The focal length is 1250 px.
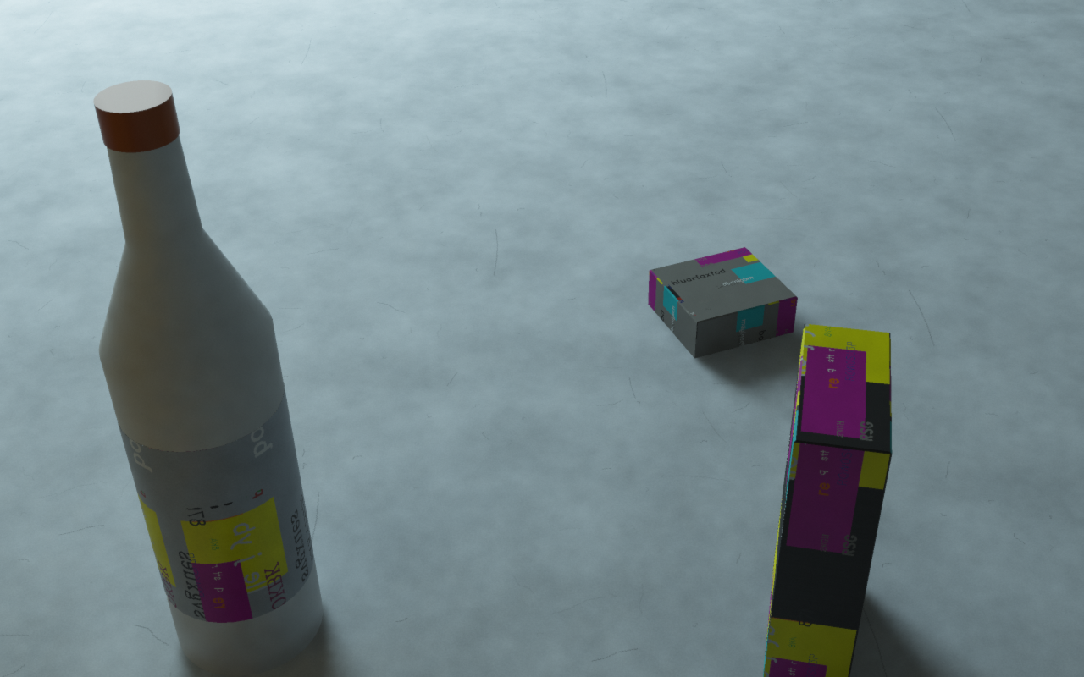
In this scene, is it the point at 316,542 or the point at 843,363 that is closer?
the point at 843,363

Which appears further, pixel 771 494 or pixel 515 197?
pixel 515 197

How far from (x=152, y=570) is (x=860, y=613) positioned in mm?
382

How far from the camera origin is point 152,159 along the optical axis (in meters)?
0.49

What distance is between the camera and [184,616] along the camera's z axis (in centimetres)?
61.9

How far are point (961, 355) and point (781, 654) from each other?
1.069 feet

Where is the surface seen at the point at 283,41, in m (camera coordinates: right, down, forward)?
(-0.272, -0.312, 1.313)

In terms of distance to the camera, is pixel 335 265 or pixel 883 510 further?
pixel 335 265

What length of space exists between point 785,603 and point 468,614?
17.5 centimetres

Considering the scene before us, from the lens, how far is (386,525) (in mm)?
721

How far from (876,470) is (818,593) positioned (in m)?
0.08

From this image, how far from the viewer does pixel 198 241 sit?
0.52 metres

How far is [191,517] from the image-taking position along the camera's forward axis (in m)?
0.57

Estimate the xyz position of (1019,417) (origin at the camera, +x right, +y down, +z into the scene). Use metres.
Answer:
(0.302, 0.050, 0.790)

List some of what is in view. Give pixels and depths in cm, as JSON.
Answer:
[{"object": "box", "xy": [830, 501], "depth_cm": 54.1}]

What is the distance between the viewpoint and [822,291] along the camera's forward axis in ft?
2.99

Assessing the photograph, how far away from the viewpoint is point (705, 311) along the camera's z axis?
0.84 meters

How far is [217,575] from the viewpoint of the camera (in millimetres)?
592
